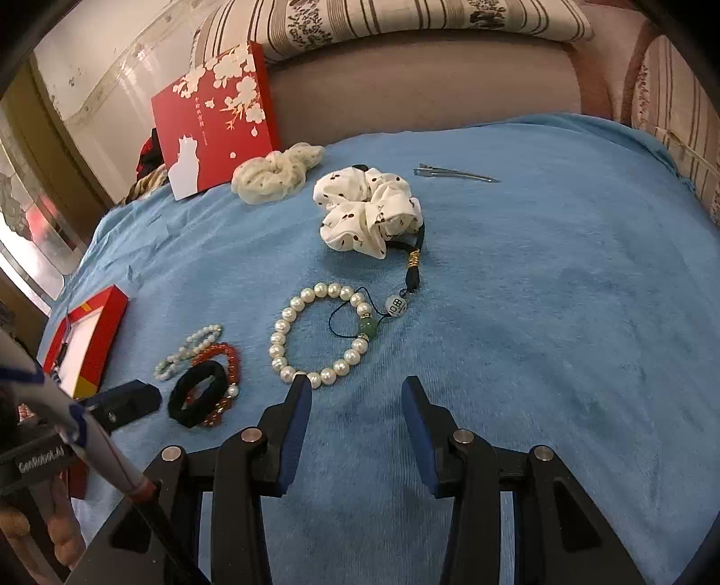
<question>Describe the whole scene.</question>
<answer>Hair accessories and beaded bracelets are spread out on a blue cloth, with a red box decorated with white flowers and a white cat shape standing at the back left. Behind them are a beige-brown cushioned backrest and patterned cushions. Dark gripper jaws reach in from the bottom, and part of a hand and another device show at the lower left.</answer>
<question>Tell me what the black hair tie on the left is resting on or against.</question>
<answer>The black hair tie is on the blue cloth, lying against the reddish beaded bracelet.</answer>
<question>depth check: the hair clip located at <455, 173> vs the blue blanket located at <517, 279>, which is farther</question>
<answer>I think the hair clip.</answer>
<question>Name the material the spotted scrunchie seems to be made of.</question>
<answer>Soft, satiny fabric</answer>
